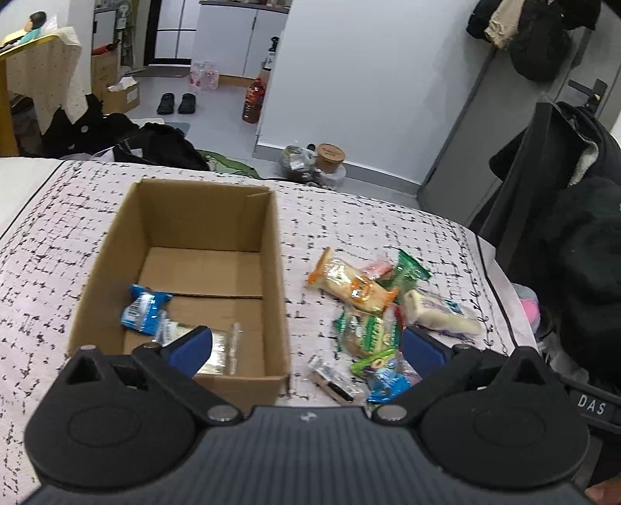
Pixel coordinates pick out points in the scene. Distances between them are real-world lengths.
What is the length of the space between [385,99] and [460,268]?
1063mm

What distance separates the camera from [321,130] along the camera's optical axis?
1.292 metres

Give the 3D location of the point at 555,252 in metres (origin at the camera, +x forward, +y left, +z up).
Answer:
(0.329, -0.388, 0.011)

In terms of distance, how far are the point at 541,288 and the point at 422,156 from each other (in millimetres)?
1185

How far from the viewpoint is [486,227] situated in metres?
0.489

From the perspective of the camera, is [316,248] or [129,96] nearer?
[316,248]

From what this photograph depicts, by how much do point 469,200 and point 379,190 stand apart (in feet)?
1.646

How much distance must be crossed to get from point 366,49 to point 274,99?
477 millimetres

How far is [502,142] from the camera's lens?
0.896 m

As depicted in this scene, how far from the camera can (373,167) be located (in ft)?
4.721

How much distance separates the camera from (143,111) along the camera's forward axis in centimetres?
147.2

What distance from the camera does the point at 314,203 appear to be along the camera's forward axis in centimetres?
44.7

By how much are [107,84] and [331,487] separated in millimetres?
2107

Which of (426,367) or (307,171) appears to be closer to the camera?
(426,367)

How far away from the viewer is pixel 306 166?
4.042 ft

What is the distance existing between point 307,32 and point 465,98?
0.799 m

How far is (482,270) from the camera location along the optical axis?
43.7cm

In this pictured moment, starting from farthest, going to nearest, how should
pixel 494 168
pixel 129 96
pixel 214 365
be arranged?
pixel 129 96
pixel 494 168
pixel 214 365

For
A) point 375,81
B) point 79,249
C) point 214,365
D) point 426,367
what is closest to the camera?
point 426,367

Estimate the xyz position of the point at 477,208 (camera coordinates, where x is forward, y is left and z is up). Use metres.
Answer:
(1.043, -0.708, 0.215)

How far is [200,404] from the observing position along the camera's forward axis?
2.43 inches

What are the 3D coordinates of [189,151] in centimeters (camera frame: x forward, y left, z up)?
(104.4, 47.5, 43.6)

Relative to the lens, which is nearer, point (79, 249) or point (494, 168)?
point (79, 249)
